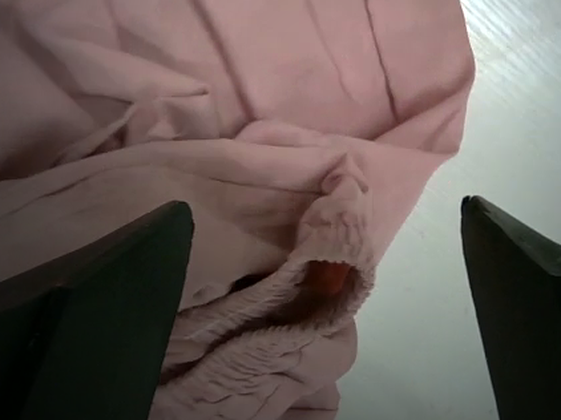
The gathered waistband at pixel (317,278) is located 0.10 metres from the end effector's fingertips.
